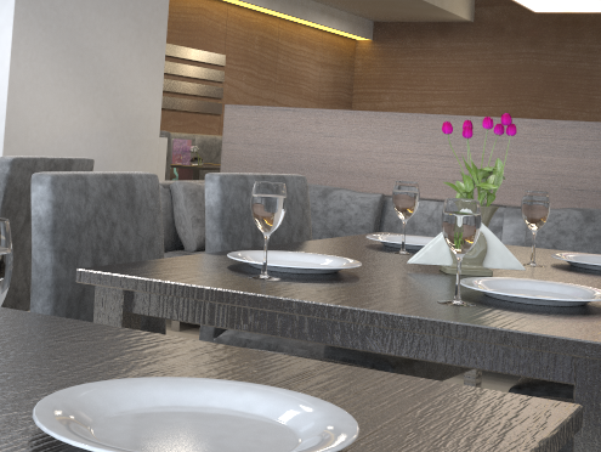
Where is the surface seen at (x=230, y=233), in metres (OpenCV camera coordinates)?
(-0.15, 0.02, 2.27)

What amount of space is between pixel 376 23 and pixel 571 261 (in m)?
9.49

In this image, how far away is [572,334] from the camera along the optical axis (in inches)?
50.4

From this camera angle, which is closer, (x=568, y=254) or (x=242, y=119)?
(x=568, y=254)

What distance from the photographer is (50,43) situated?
16.2 feet

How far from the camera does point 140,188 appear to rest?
1.98 metres

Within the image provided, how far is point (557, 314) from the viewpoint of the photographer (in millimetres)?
1439

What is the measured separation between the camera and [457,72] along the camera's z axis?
10.9 metres

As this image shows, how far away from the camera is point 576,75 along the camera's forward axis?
34.2 feet

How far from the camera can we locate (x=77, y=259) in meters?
1.77

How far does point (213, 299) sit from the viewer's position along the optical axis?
146 centimetres

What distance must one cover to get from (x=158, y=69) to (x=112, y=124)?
0.50m

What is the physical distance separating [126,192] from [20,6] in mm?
3095

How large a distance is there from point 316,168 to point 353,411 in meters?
4.39

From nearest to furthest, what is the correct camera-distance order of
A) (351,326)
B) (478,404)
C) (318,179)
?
(478,404), (351,326), (318,179)

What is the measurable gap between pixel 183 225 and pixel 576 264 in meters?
2.79

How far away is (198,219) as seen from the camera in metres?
4.69

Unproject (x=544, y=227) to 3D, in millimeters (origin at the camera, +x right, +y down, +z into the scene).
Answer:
(997, 2, 4472)

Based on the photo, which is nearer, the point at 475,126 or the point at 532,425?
the point at 532,425

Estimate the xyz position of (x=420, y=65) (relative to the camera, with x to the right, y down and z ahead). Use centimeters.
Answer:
(125, -167, 1110)

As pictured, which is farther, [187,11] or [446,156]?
[187,11]

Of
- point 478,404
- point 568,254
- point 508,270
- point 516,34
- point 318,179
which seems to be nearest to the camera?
point 478,404

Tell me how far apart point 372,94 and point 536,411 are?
10598mm
